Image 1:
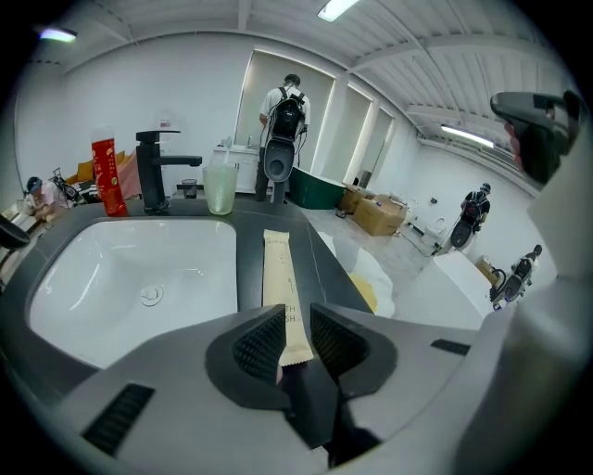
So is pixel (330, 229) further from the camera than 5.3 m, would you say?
no
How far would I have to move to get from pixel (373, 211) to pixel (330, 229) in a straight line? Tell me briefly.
Pixel (373, 211) and pixel (330, 229) sit about 0.90 m from each other.
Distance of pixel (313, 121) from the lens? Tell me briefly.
Pixel (313, 121) appears at a camera distance of 2.30 m.
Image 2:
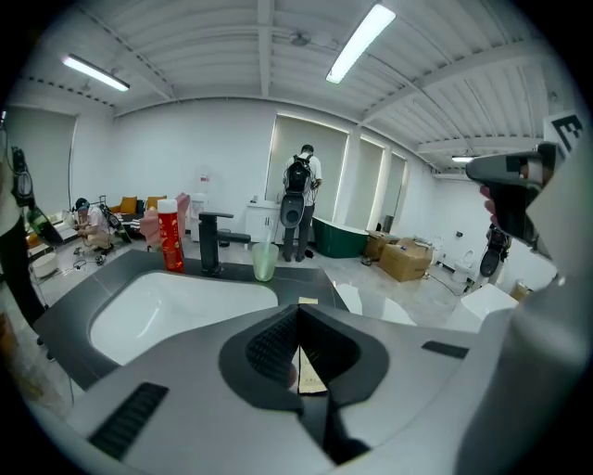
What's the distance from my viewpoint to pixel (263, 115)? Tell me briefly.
The picture puts pixel (263, 115) at a depth of 2.12 m.
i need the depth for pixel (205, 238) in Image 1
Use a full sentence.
Seen from the camera, pixel (205, 238) in Image 1 lies at a depth of 0.23 m.
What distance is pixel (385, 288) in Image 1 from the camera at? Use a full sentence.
In camera coordinates, pixel (385, 288) in Image 1 has a depth of 0.94 m.
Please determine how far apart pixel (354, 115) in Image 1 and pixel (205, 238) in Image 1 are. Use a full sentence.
Pixel (354, 115) in Image 1 and pixel (205, 238) in Image 1 are 3.65 m apart.
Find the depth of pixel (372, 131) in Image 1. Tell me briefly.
Pixel (372, 131) in Image 1 sits 2.66 m from the camera.
